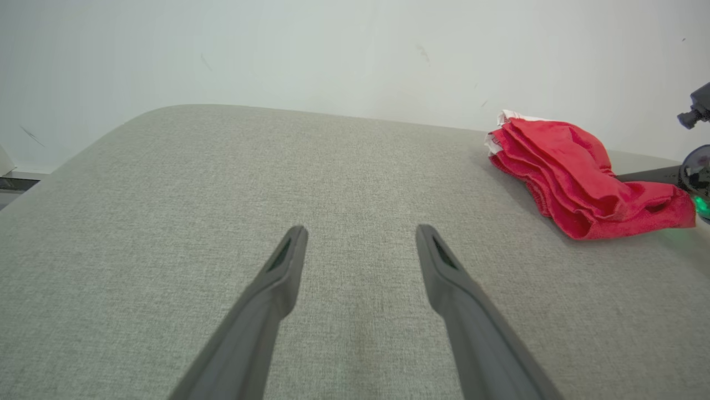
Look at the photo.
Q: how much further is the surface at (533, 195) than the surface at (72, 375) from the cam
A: approximately 13.9 centimeters
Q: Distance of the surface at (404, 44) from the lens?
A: approximately 52.4 centimeters
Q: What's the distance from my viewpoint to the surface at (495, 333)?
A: approximately 6.0 centimeters
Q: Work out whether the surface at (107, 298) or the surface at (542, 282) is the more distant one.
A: the surface at (542, 282)
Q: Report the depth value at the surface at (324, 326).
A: approximately 15.5 centimeters
